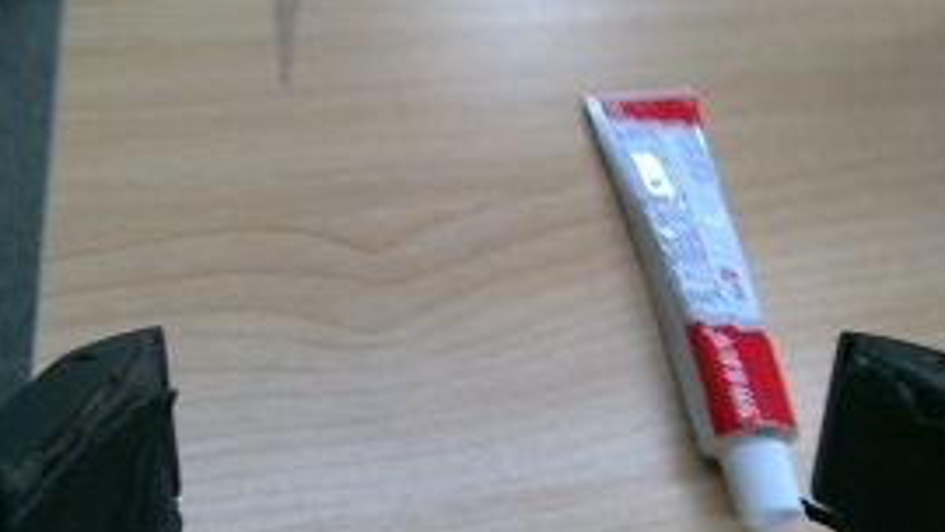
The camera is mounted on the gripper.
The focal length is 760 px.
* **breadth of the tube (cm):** 2.3
